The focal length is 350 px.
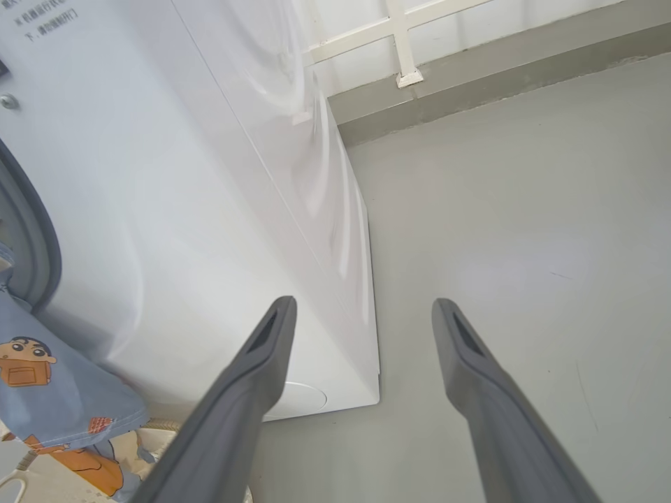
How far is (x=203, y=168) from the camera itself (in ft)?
0.61

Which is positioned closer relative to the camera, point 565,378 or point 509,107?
point 565,378

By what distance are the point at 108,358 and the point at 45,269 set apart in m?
0.10

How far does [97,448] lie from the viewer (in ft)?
1.12

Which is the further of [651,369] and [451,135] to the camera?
[451,135]

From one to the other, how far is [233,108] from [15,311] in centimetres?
25.8

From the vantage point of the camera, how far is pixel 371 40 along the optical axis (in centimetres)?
82.3

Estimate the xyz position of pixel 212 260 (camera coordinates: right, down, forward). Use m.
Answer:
(-0.083, 0.006, 0.235)

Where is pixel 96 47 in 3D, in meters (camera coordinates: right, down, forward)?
(-0.105, -0.089, 0.148)

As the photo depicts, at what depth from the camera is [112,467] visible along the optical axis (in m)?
0.35

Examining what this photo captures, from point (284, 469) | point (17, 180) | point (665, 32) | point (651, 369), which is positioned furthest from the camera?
point (665, 32)

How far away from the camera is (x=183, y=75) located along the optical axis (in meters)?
0.17

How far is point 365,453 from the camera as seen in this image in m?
0.39

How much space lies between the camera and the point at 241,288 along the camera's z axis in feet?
0.83

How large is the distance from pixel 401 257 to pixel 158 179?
44.6 cm

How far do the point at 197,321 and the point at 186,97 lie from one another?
180 millimetres

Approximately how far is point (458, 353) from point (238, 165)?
0.17 meters

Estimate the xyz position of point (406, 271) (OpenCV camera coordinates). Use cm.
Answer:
(11.8, 3.3, 55.5)

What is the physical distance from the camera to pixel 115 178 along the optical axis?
195 millimetres

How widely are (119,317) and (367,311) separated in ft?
0.92

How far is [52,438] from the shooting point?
308mm

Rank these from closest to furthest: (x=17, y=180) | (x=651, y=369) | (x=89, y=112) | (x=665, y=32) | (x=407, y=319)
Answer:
(x=89, y=112) → (x=17, y=180) → (x=651, y=369) → (x=407, y=319) → (x=665, y=32)

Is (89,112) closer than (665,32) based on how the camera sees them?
Yes
